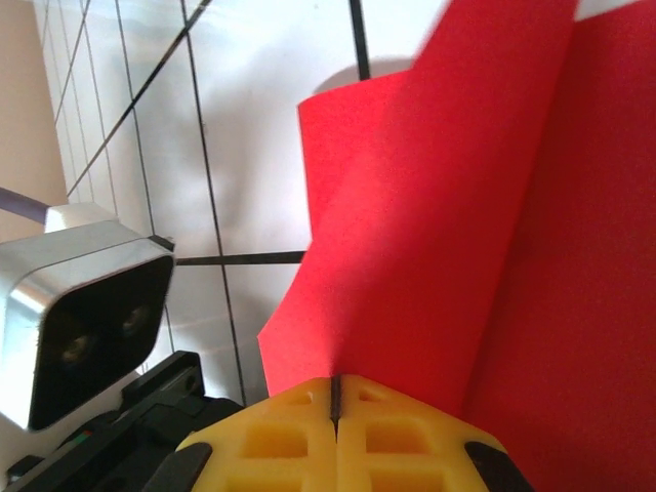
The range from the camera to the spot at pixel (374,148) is 7.9 cm.
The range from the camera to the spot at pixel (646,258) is 5.9 cm.
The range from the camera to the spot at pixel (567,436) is 7.2 cm.
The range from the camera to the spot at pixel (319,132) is 10.7 cm.
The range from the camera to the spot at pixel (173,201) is 21.6 cm.
